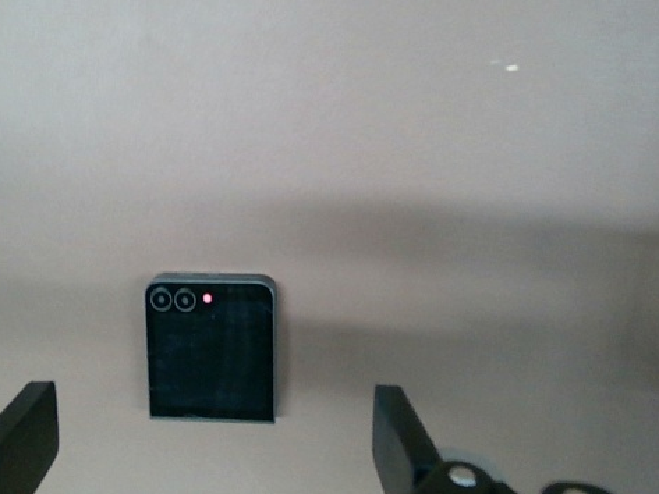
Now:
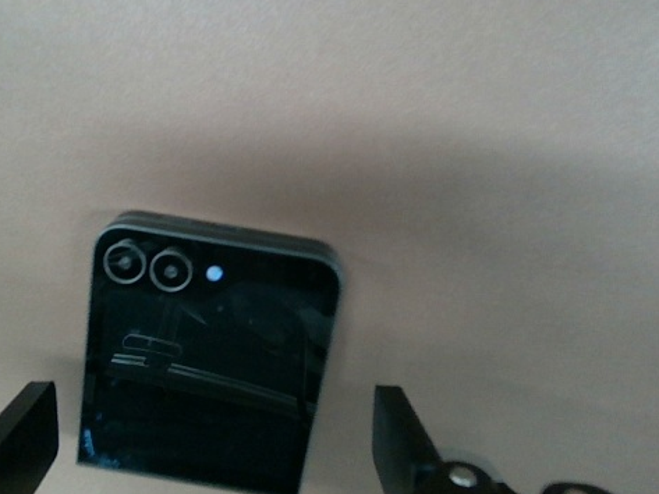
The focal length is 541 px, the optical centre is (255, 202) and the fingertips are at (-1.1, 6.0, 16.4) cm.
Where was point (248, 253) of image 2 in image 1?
[223, 286]
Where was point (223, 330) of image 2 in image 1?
[215, 328]
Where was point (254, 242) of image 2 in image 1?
[226, 279]
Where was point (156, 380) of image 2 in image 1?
[185, 359]
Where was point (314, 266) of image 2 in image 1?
[260, 287]
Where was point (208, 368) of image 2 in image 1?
[210, 350]
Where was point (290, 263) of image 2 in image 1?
[247, 288]
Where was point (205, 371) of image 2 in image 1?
[209, 352]
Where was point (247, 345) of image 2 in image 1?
[231, 334]
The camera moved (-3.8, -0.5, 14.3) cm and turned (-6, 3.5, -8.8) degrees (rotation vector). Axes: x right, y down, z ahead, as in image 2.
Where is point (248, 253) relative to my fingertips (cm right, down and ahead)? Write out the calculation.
Same point in image 1: (223, 286)
Lens distortion: small
With the camera's turn undone = (223, 286) rotated by (6, -3.5, 8.8) degrees = (182, 221)
Parallax in x = 182 - 248 = -66 px
Pixels from centre = 182 - 255 = -73 px
Depth = (focal length * move right - pixels from centre * move ahead) / parallax = (541 * (-3.8) - (-73) * 14.3) / (-66) = (-2055.8 - (-1043.9)) / (-66) = -1011.9 / (-66) = 15.3 cm
Right of the camera = (x - centre x) * depth / focal length = (248 - 255) * 15.3 / 541 = -0.2 cm
Down from the camera = (y - centre y) * depth / focal length = (253 - 202) * 15.3 / 541 = 1.4 cm
From the fingertips = (right, down, depth) - fingertips = (-0.2, 1.4, 15.3) - (-1.1, 6.0, 16.4) = (0.9, -4.6, -1.1) cm
Between the fingers? no
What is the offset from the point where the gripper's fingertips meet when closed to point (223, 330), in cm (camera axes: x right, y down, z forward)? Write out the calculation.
Same point in image 1: (215, 328)
Lens distortion: small
With the camera's turn undone = (215, 328) rotated by (6, -3.5, 8.8) degrees = (168, 260)
Parallax in y = 260 - 330 = -70 px
Pixels from centre = 260 - 202 = 58 px
Depth = (focal length * move down - pixels from centre * move ahead) / parallax = (541 * (-0.5) - 58 * 14.3) / (-70) = (-270.5 - 829.4) / (-70) = -1099.9 / (-70) = 15.7 cm
Right of the camera = (x - centre x) * depth / focal length = (223 - 255) * 15.7 / 541 = -0.9 cm
Down from the camera = (y - centre y) * depth / focal length = (330 - 202) * 15.7 / 541 = 3.7 cm
From the fingertips = (right, down, depth) - fingertips = (-0.9, 3.7, 15.7) - (-1.1, 6.0, 16.4) = (0.2, -2.3, -0.7) cm
Between the fingers? no
